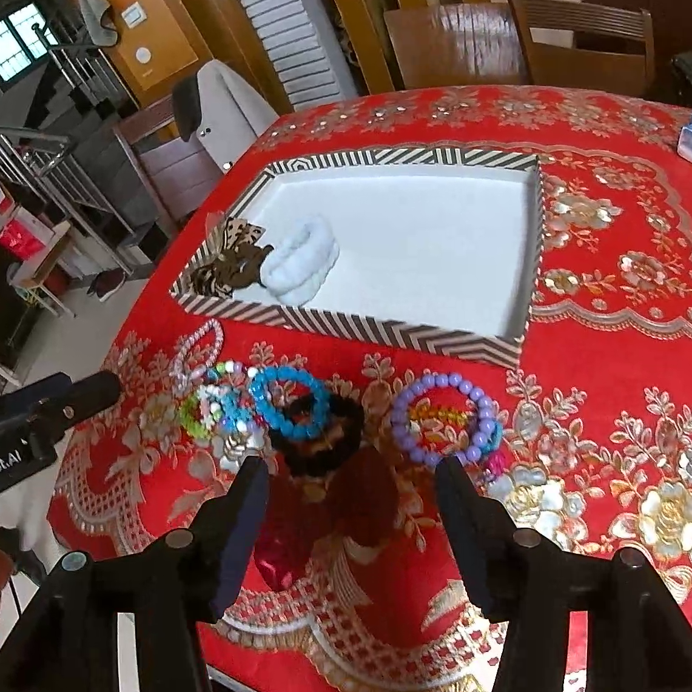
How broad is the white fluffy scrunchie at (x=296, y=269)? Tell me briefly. Looks like 0.050m.
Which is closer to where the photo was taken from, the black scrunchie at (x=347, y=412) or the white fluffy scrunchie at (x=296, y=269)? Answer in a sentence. The black scrunchie is nearer.
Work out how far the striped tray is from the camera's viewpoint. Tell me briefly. About 0.341m from the camera.
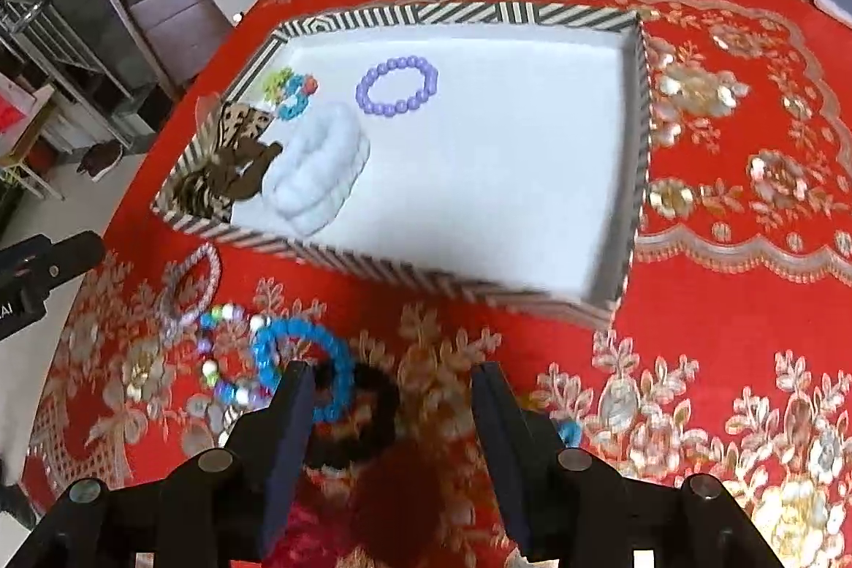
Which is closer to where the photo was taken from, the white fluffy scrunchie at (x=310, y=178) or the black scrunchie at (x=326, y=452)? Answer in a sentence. The black scrunchie is nearer.
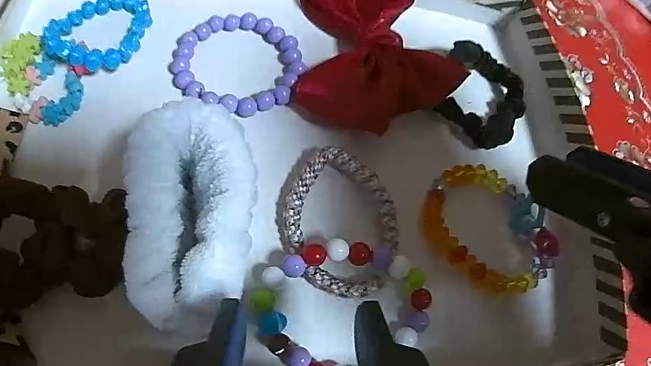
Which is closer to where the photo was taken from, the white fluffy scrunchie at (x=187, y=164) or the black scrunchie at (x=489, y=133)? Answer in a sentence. The white fluffy scrunchie is nearer.
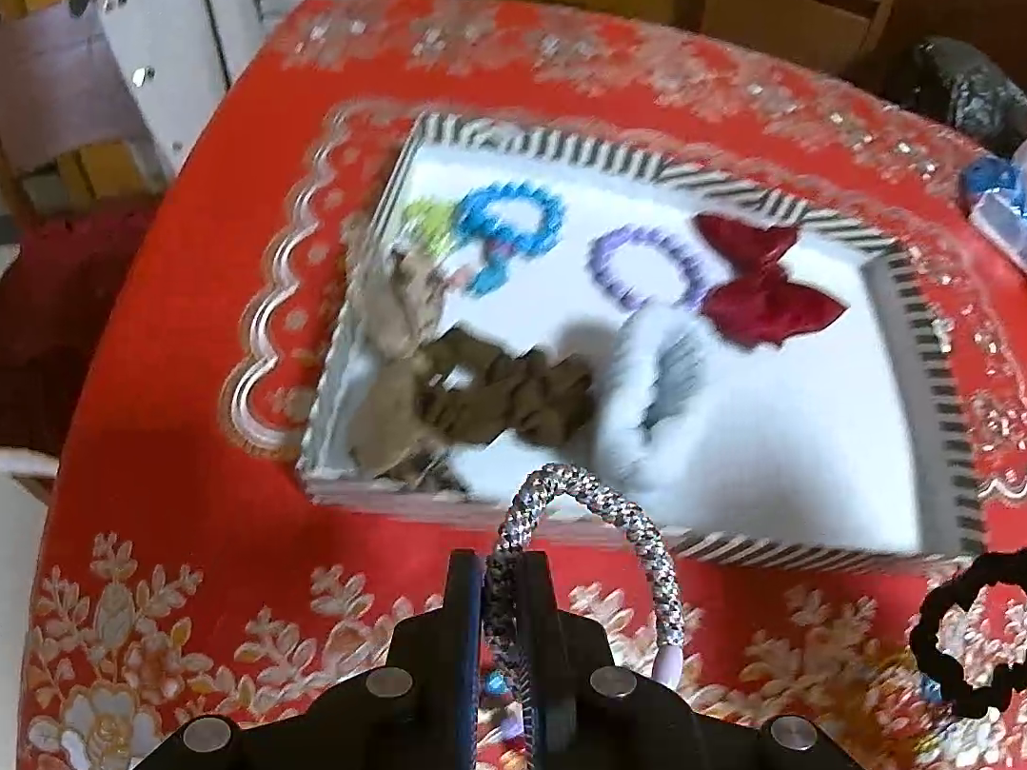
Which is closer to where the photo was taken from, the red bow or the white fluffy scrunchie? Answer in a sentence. The white fluffy scrunchie is nearer.
